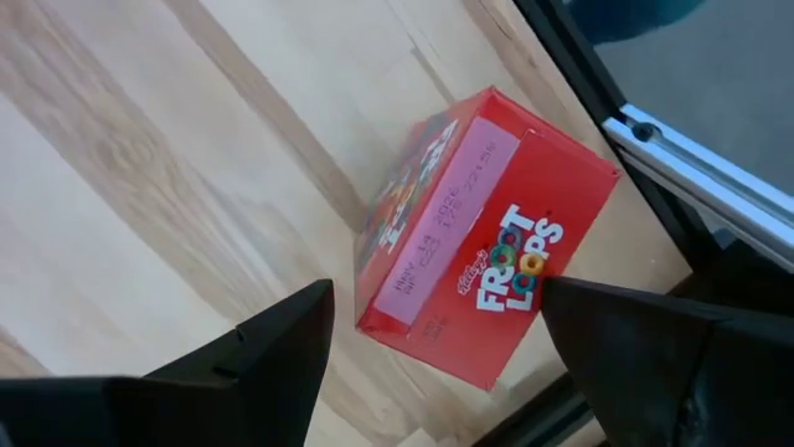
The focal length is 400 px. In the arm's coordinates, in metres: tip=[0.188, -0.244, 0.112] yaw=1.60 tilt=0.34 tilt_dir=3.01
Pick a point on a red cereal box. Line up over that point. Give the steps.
Red cereal box: pixel (484, 248)
Going straight down, the gripper lands at: (437, 297)
Offset right in the image ~ 0.010 m
Offset up in the image ~ 0.014 m
Image right, in the arm's axes = (cos(yaw), sin(yaw)) = (cos(1.60), sin(1.60)) = (-0.029, 1.000)
Image up, in the arm's axes = (-sin(yaw), cos(yaw)) = (-1.000, -0.029)
Move = offset right * image right + offset up * image up = 0.010 * (-0.029, 1.000) + 0.014 * (-1.000, -0.029) = (-0.014, 0.010) m
New position = tip + move = (0.188, -0.244) + (-0.014, 0.010) = (0.174, -0.234) m
Distance to move = sqrt((-0.014)**2 + 0.010**2) = 0.017 m
Already lined up (within 0.02 m)? 0.017 < 0.02, so yes
